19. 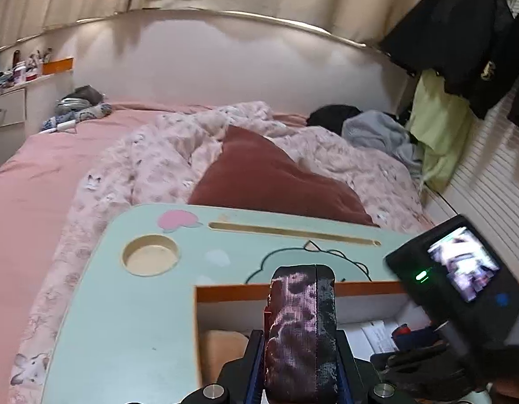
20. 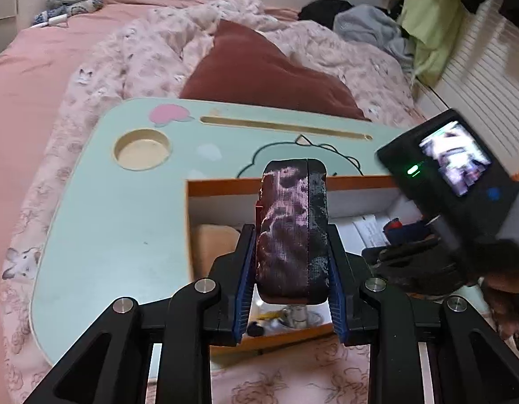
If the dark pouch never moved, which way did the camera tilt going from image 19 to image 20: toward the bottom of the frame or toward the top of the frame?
Toward the bottom of the frame.

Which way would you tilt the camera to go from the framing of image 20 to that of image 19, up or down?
Up.

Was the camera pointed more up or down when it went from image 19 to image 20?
Down.

